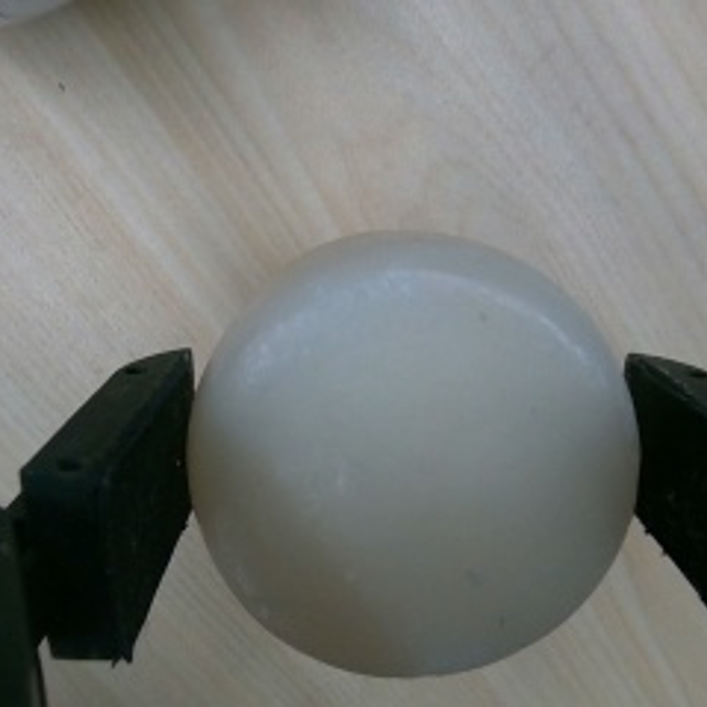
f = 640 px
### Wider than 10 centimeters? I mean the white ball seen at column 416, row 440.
no

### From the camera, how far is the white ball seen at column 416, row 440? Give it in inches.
It's roughly 3.0 inches from the lens.

